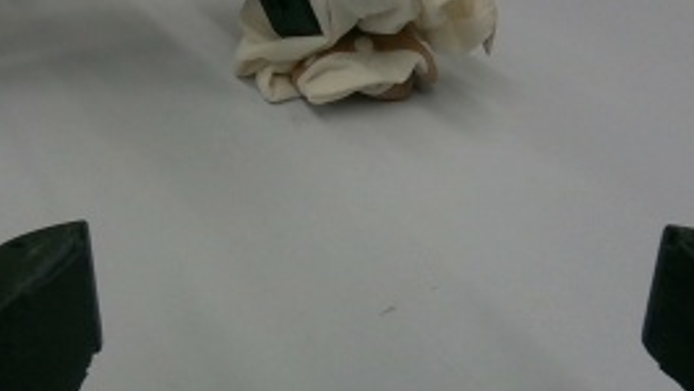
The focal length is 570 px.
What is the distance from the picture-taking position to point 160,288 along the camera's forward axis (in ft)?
0.656

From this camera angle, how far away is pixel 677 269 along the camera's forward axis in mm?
84

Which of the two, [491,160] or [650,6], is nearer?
[491,160]

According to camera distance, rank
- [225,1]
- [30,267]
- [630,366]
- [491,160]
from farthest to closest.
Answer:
[225,1], [491,160], [630,366], [30,267]

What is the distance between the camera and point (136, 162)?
249 millimetres

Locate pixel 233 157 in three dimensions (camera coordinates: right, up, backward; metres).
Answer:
(-0.051, 0.017, -0.255)

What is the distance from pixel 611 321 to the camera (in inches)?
7.88

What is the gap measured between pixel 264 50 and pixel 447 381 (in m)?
0.175

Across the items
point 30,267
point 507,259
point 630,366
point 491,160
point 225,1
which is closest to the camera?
point 30,267

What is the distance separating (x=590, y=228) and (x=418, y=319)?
0.289 ft

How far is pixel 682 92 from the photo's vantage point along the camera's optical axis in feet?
1.022

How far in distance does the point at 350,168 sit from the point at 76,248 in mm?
181

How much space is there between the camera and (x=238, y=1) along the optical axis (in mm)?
370

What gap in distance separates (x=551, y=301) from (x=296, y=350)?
93mm

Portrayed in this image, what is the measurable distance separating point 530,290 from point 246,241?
0.354 ft

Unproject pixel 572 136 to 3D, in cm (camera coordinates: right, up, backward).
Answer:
(10.8, 2.8, -27.9)

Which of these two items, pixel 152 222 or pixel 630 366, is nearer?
pixel 630 366

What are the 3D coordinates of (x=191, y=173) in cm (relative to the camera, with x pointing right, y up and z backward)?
(-6.8, 1.0, -24.6)

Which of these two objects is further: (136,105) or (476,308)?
(136,105)

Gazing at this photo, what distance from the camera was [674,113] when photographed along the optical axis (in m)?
0.297

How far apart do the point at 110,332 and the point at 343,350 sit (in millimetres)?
78

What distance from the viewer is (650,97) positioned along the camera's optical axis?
1.008 feet

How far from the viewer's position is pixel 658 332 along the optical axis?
0.089 meters
